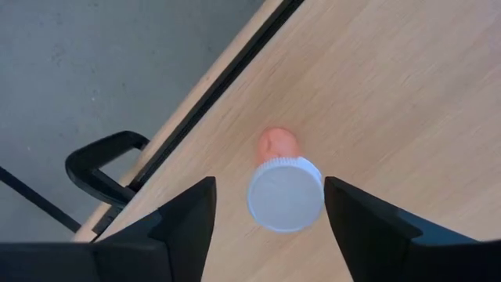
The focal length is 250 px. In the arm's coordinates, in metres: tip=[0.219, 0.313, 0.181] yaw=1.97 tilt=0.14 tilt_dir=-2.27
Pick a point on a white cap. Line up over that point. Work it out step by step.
White cap: pixel (286, 188)
Going straight down, the gripper lands at: (276, 187)
Gap right in the picture: about 0.003 m
Gap up in the picture: about 0.010 m
Picture right, in the arm's axes = (cos(yaw), sin(yaw)) = (cos(1.97), sin(1.97)) = (-0.389, 0.921)
Picture up, in the arm's axes = (-sin(yaw), cos(yaw)) = (-0.921, -0.389)
Move = gap right * picture right + gap up * picture up = 0.003 * (-0.389, 0.921) + 0.010 * (-0.921, -0.389) = (-0.010, -0.001) m
Target = tip + move = (0.219, 0.313) + (-0.010, -0.001) = (0.209, 0.312) m
Length of the move = sqrt((-0.010)^2 + (-0.001)^2) = 0.010 m
Lined up before moving (within 0.02 m)? 0.010 < 0.02, so yes
